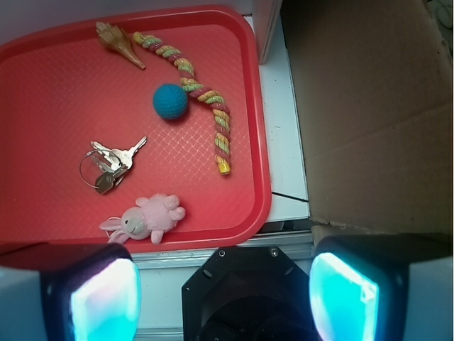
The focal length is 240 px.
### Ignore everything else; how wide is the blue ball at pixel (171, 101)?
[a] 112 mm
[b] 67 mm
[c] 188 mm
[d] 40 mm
[d] 40 mm

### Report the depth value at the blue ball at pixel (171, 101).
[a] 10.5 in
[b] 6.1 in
[a] 10.5 in

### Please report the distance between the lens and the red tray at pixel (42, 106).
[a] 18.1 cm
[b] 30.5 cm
[b] 30.5 cm

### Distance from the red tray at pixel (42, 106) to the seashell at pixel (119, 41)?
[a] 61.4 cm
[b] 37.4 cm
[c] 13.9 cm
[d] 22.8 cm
[c] 13.9 cm

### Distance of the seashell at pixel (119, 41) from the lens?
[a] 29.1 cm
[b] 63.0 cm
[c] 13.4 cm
[a] 29.1 cm

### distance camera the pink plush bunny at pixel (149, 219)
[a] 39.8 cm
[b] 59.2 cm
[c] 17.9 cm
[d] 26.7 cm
[d] 26.7 cm

